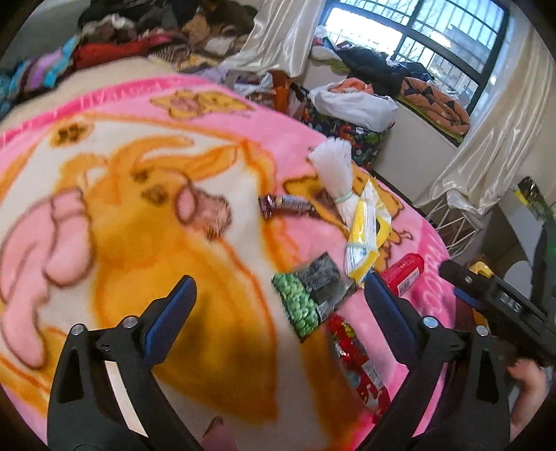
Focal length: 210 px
Estimate the true distance between the point at 193,65 and the point at 365,374. Measure in centimetres.
=> 161.8
Estimate depth: the point at 365,374. Measure in centimetres.
=> 11.7
depth check: the point at 425,123 beyond the point at 195,395?
=> yes
is the camera less than 10 cm away from the point at 144,153
=> no
the point at 458,212 further from lens than the point at 243,184
=> yes
